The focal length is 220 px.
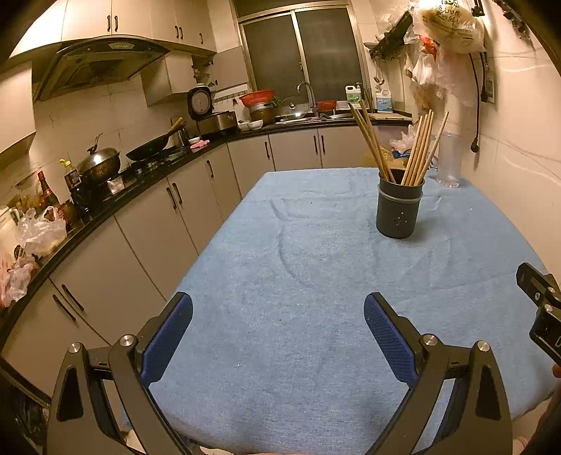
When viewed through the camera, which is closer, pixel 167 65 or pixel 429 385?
pixel 429 385

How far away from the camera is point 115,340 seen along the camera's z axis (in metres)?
0.64

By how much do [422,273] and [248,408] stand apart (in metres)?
0.28

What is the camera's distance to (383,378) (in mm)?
161

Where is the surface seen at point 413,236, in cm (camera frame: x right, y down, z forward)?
(23.9, 0.5, 33.2)

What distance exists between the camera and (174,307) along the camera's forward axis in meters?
0.09

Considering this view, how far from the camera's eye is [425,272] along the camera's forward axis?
10.22 inches

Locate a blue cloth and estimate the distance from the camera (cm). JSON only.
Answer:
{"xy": [316, 280], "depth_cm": 29.5}

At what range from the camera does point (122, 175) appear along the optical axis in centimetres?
110.0

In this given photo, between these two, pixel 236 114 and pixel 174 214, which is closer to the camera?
pixel 174 214

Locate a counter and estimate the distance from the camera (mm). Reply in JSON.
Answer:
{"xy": [138, 188], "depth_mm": 820}

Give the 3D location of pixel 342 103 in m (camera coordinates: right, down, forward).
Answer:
(0.605, -1.244, 1.736)

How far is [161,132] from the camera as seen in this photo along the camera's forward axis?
4.916 feet

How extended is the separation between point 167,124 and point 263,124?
86.9 cm

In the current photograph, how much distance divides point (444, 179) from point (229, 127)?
155.5cm

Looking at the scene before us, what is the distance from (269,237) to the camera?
0.40m

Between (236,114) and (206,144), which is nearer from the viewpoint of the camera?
(206,144)

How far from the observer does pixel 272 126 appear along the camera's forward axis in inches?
59.44

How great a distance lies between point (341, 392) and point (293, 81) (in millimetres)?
2255

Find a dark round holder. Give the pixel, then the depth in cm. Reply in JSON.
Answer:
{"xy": [398, 207], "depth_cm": 30.5}
